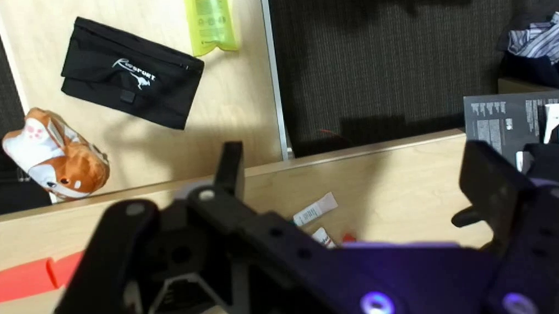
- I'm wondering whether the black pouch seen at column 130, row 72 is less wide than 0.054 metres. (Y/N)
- N.
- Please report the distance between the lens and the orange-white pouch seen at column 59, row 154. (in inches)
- Approx. 20.6 inches.
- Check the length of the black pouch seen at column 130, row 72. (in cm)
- Approx. 16.8 centimetres.
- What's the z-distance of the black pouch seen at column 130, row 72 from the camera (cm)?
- Approx. 52.7 centimetres.
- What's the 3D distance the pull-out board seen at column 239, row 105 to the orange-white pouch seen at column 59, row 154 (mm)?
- Approx. 241 millimetres.
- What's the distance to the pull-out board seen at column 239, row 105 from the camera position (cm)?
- Approx. 56.7 centimetres.
